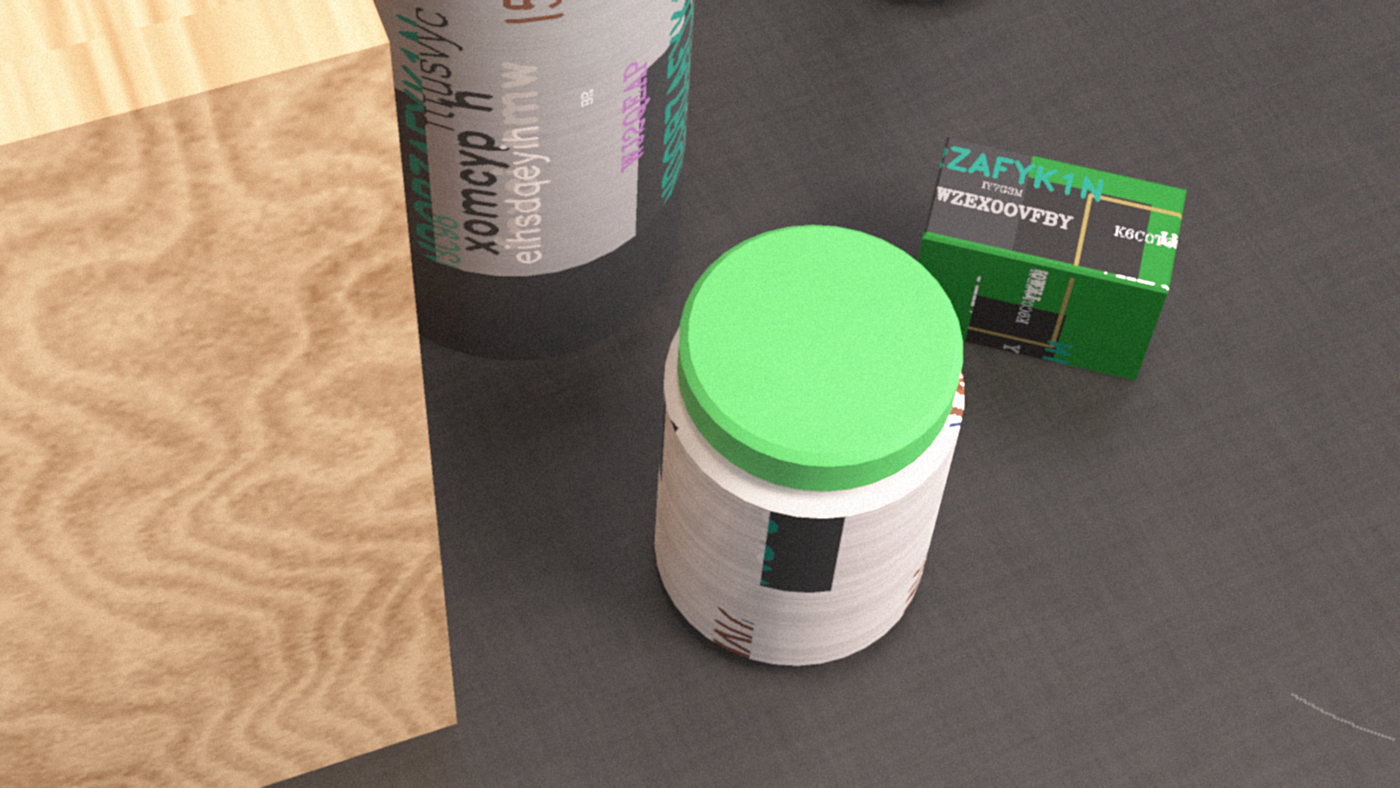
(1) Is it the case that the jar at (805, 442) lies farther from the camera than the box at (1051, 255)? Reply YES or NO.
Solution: NO
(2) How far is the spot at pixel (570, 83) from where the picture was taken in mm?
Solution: 566 millimeters
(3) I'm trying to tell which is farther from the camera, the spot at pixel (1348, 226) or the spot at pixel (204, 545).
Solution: the spot at pixel (1348, 226)
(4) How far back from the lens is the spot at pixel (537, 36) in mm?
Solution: 549 millimeters
